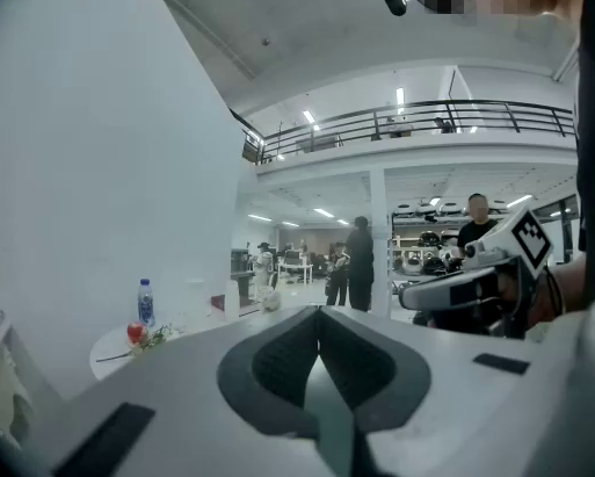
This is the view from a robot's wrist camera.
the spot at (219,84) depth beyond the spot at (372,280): 143 centimetres
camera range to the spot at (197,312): 66 centimetres
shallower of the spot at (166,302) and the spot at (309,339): the spot at (309,339)
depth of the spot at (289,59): 313 centimetres
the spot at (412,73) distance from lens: 279 centimetres
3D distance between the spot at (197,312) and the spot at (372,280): 232 centimetres
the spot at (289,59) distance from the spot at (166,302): 542 centimetres
